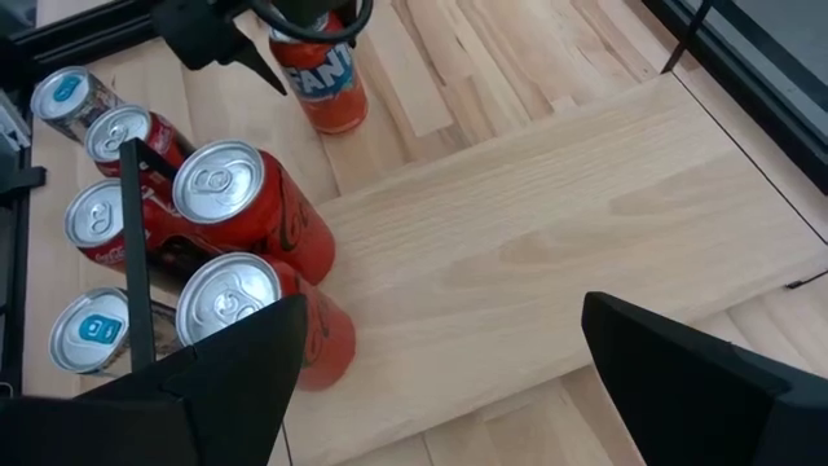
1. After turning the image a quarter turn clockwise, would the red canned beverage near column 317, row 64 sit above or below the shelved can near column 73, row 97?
below
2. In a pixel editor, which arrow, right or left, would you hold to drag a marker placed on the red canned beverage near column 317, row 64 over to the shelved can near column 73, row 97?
left
